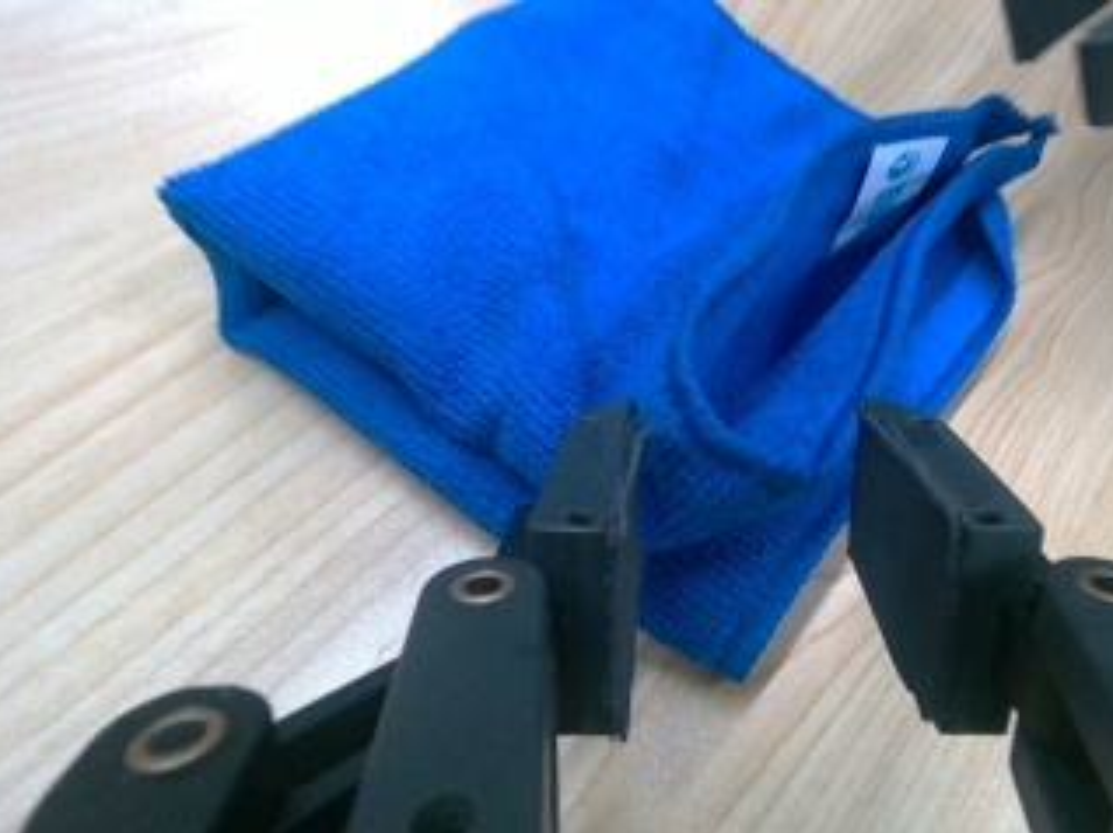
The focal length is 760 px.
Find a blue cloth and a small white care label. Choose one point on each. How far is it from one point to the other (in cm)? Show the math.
Blue cloth: at (523, 243), depth ≈ 14.6 cm
Small white care label: at (901, 162), depth ≈ 16.1 cm
Offset in the image plane ≈ 8.0 cm
Depth offset = 16.1 - 14.6 = 1.5 cm
Distance = √(offset in the image plane² + depth offset²) = √(8.0² + 1.5²) = 8.1 cm
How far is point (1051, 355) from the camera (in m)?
0.19
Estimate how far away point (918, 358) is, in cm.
16.6
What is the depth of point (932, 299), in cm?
17.4
